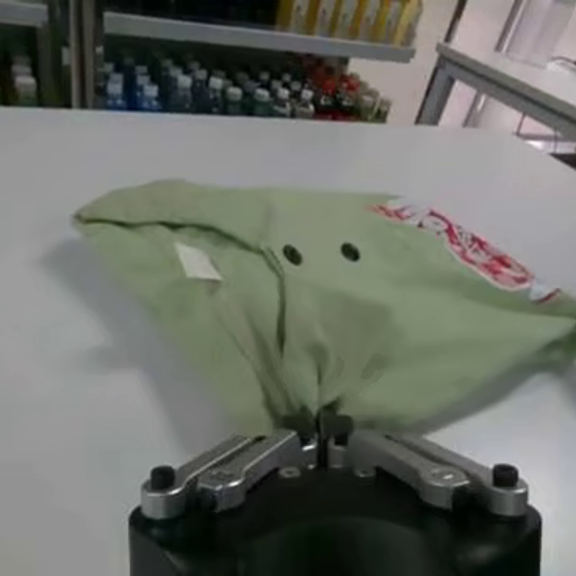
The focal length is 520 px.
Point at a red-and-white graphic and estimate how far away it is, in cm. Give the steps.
Position in the image: (475, 251)
Edge pixels: (390, 201), (548, 298)
Apparent span = √((548 − 390)² + (298 − 201)²) = 185 px
True span ≈ 13.9 cm
Distance from the camera = focal length × true span / apparent span = 520 × 13.9 / 185 = 39.1 cm
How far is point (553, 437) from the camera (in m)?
0.30
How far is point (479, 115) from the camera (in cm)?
268.1
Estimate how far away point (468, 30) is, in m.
2.43
